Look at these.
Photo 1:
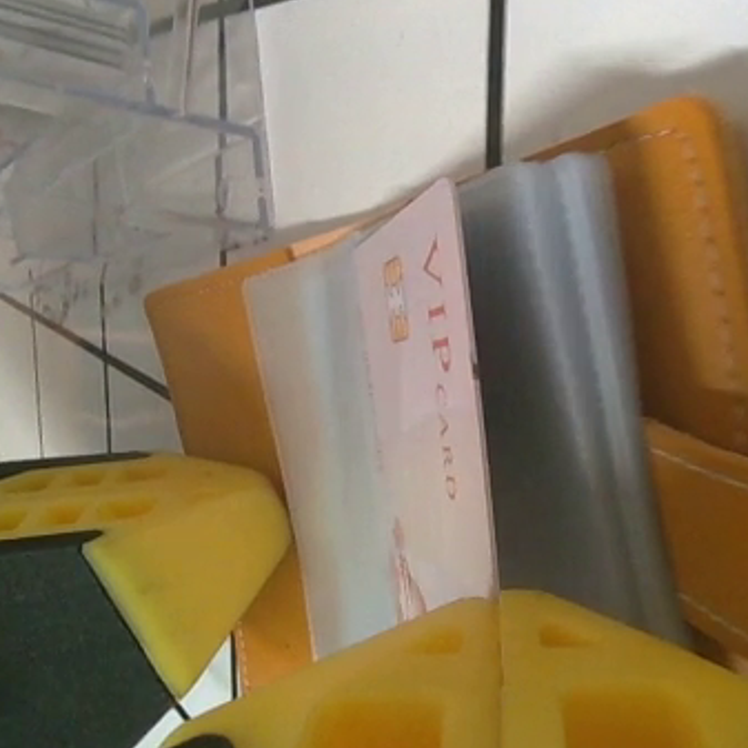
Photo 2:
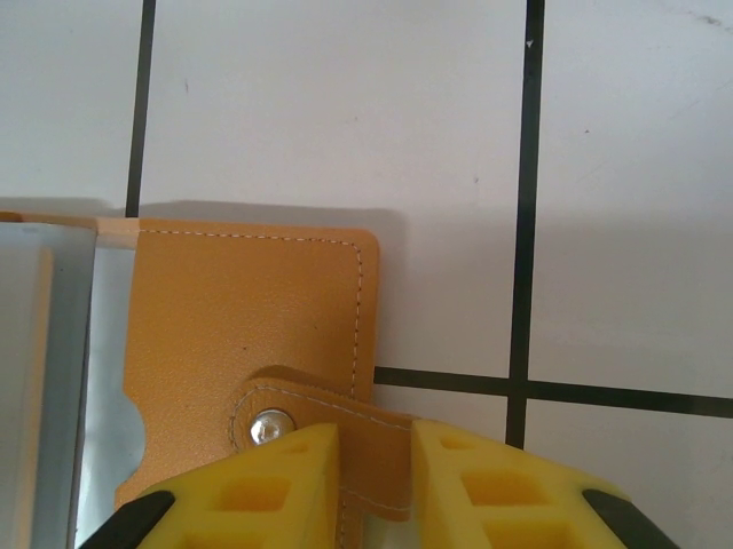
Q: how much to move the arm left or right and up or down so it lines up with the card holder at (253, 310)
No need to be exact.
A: Pointing the fingers straight at the card holder at (253, 310) calls for a shift of 3 cm to the left and 2 cm up.
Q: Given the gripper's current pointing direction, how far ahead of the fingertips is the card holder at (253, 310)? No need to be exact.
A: Counting only the direction the gripper points, the card holder at (253, 310) is ahead of the jaw tips by 2 cm.
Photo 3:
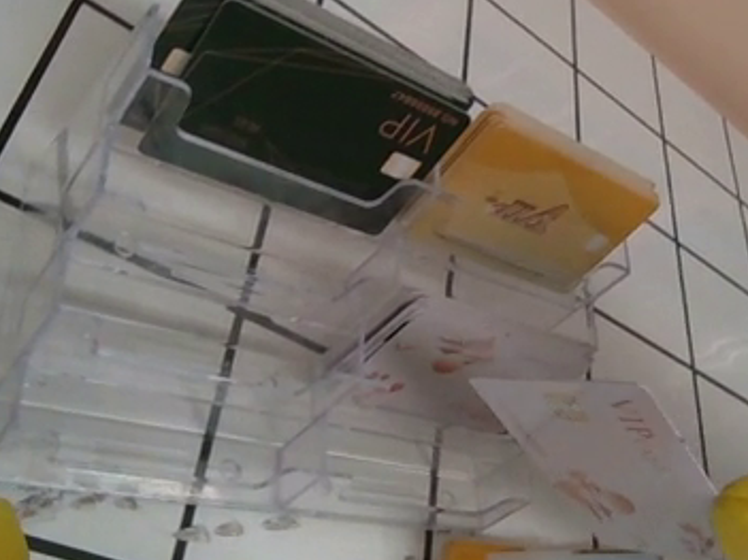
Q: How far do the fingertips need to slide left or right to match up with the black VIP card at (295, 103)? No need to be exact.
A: The left-right offset of the black VIP card at (295, 103) with respect to the end effector is 4 cm to the left.
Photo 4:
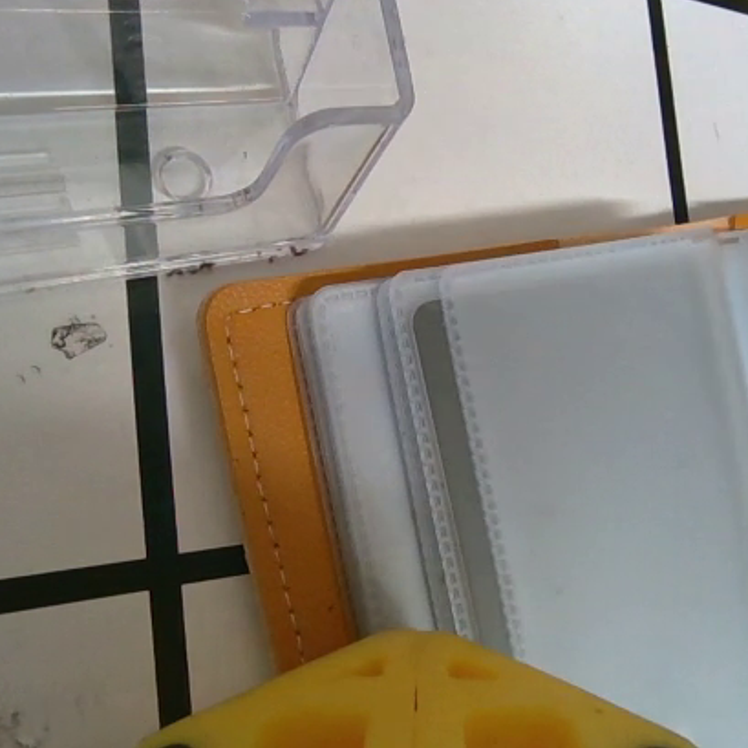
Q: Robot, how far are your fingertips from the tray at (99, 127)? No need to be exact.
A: Distance from the fingertips to the tray at (99, 127): 8 cm.
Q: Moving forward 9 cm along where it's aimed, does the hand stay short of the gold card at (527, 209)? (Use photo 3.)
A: yes
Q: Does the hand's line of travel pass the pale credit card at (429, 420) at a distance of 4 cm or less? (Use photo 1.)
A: yes
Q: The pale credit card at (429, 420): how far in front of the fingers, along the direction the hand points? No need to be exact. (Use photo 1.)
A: Projected onto the approach axis, the distance from the fingertips to the pale credit card at (429, 420) comes to 2 cm.
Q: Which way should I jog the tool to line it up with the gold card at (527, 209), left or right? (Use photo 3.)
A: To bring the tool in line with the gold card at (527, 209), nudge it right.
